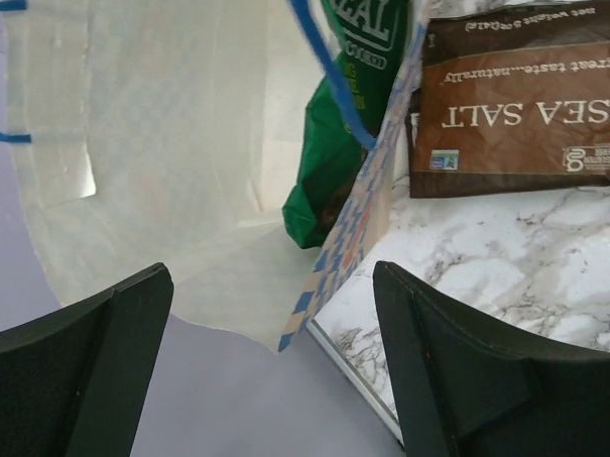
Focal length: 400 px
(1) Which way to the green multipack from the tool tip, left or right?
Solution: Hmm, right.
(2) How far left/right must the TCP travel to sit in line with the brown packet?
Solution: From here, 0.194 metres right.
(3) What's the remaining forward stroke to the brown packet?
Solution: About 0.205 metres.
